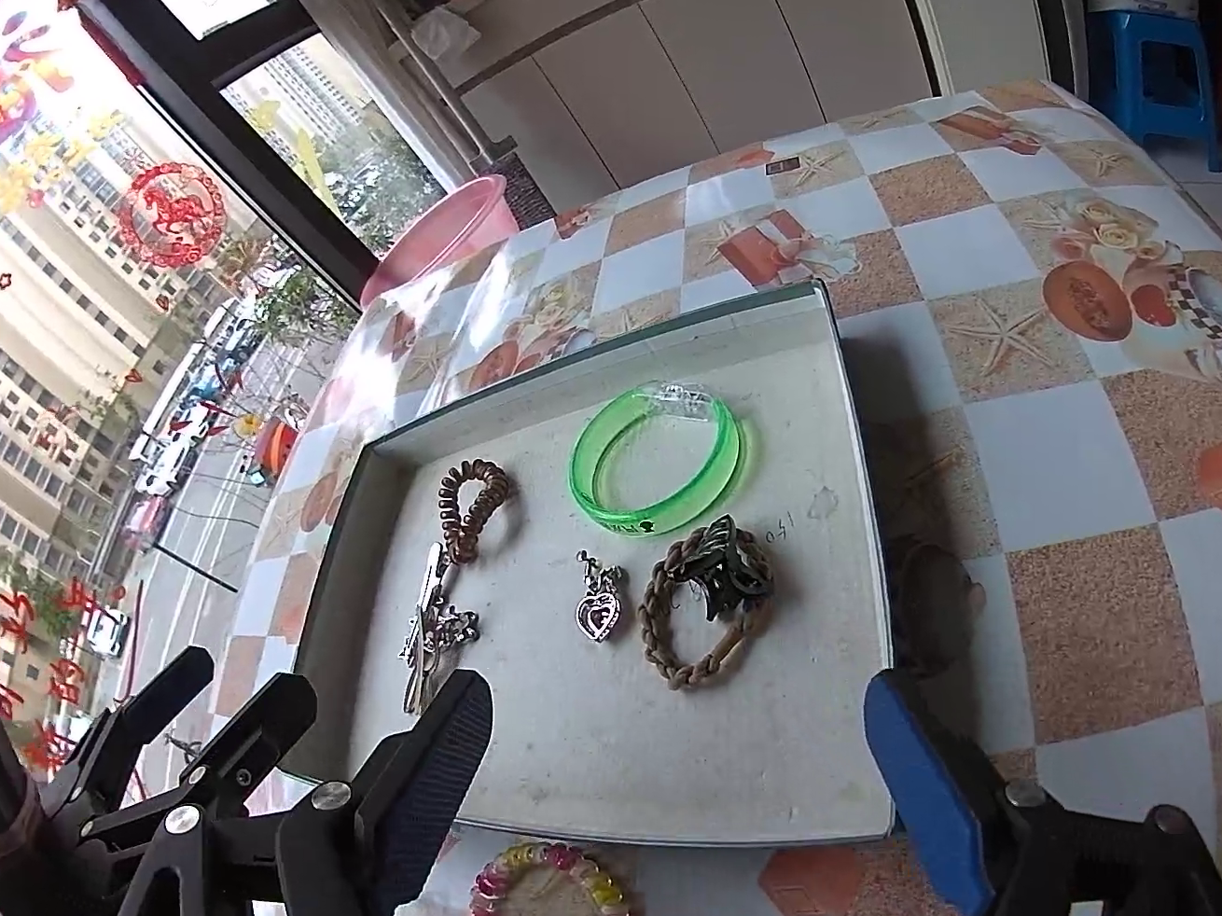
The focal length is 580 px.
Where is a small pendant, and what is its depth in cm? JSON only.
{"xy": [600, 609], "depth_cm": 22.2}
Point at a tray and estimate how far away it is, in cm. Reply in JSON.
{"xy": [595, 753], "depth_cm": 19.9}
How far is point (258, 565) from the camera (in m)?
0.383
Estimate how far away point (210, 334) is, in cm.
87.6
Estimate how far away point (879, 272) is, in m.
0.257
